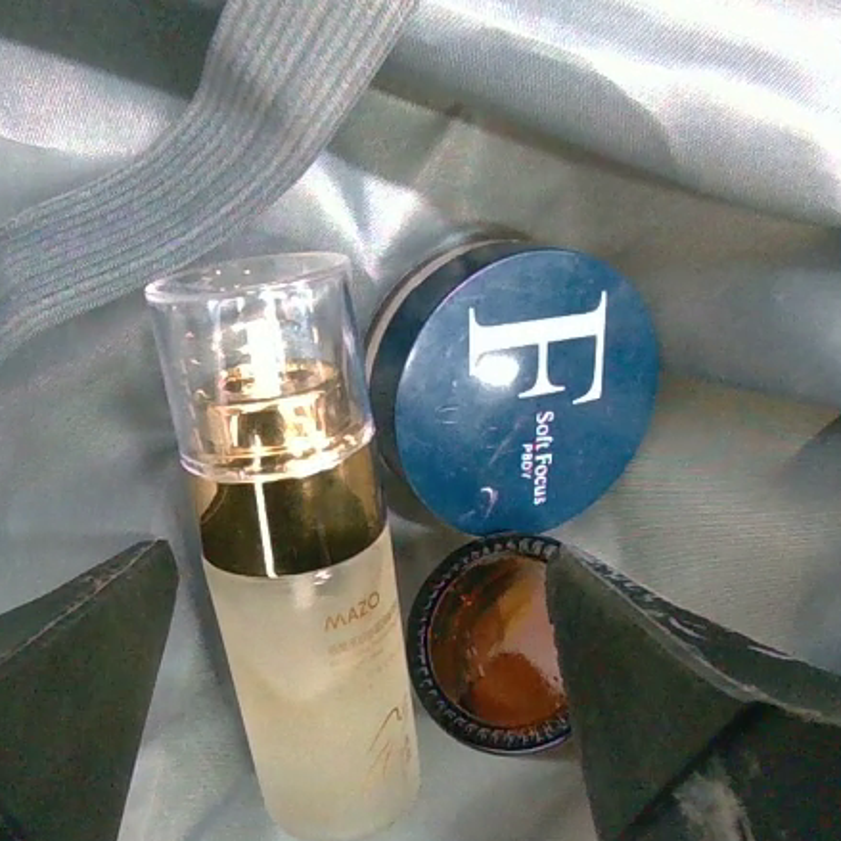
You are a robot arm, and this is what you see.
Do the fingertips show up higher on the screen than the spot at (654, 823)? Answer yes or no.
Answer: Yes.
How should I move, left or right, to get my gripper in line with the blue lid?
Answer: Right.
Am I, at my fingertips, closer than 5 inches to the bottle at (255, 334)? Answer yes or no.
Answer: Yes.
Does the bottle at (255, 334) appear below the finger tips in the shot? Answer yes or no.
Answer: No.
